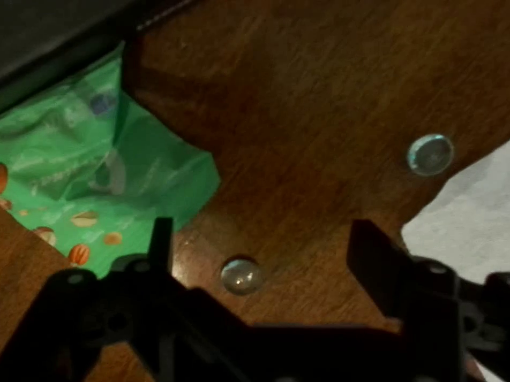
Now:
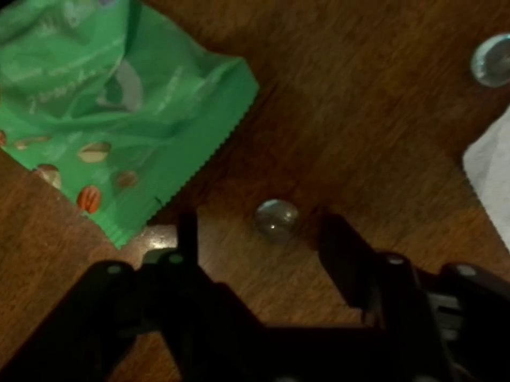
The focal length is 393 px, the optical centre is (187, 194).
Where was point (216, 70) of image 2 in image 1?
[188, 163]
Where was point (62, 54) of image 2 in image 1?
[61, 148]
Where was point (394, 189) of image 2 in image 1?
[343, 254]
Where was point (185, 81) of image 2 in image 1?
[160, 172]
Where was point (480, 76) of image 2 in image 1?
[413, 167]
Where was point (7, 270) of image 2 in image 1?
[5, 310]
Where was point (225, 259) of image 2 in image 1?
hidden
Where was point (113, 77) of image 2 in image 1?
[103, 165]
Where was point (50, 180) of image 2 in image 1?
[46, 239]
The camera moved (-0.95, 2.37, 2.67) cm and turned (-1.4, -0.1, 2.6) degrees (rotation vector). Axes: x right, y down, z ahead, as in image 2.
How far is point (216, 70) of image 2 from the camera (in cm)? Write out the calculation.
Match in image 1: (188, 163)
Lens distortion: small
Without the rotation = (188, 163) rotated by (1.4, 0.1, -2.6) degrees = (187, 153)
Shift in y = 153 - 70 = 83 px
Pixels from centre = 153 - 194 = -41 px
Depth = (focal length × move down - pixels from centre × move ahead) / shift = (393 × 2.37 - (-41) × 2.67) / 83 = (931.41 - (-109.47)) / 83 = 1040.88 / 83 = 12.5 cm
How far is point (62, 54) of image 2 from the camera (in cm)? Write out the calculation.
Match in image 1: (61, 148)
Lens distortion: small
Without the rotation = (61, 148) rotated by (1.4, 0.1, -2.6) degrees = (59, 144)
Shift in y = 144 - 54 = 90 px
Pixels from centre = 144 - 194 = -50 px
Depth = (focal length × move down - pixels from centre × move ahead) / shift = (393 × 2.37 - (-50) × 2.67) / 90 = (931.41 - (-133.5)) / 90 = 1064.91 / 90 = 11.8 cm
